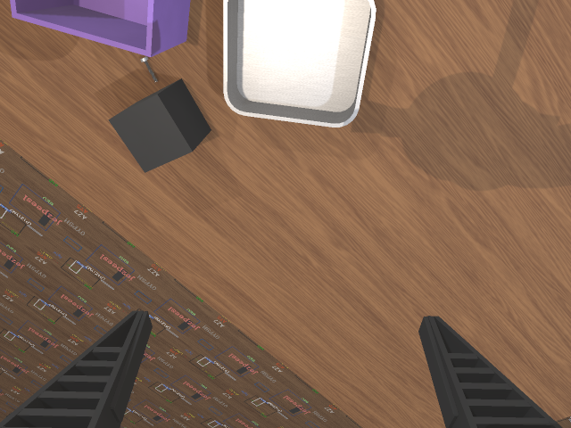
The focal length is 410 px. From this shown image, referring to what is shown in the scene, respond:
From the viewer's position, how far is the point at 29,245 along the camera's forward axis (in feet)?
5.81

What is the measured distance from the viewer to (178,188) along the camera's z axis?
49.1 centimetres

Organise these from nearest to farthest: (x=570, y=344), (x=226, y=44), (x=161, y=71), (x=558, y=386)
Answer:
(x=226, y=44), (x=161, y=71), (x=570, y=344), (x=558, y=386)

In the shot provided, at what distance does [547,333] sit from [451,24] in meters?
0.41

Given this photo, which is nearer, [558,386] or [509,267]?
[509,267]

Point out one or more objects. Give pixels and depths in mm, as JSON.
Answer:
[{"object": "block", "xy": [161, 126], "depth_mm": 385}, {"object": "bolt", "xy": [148, 67], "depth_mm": 414}, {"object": "tray", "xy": [296, 58], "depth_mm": 390}]

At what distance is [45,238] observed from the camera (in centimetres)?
173.4

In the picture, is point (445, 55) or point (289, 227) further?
point (289, 227)

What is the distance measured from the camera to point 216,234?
51.9 cm

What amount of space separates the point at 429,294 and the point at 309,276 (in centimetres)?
15.4

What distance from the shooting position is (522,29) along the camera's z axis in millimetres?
352

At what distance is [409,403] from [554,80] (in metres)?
0.49

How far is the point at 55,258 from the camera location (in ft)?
5.86

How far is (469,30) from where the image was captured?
35.9 cm

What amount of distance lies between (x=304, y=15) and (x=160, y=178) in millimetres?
247

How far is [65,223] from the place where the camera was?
5.487 ft

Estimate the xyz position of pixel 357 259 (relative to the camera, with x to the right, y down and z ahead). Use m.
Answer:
(0.089, 0.057, 0.506)

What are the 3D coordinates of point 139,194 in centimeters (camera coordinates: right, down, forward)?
(-18.1, -2.4, 50.5)
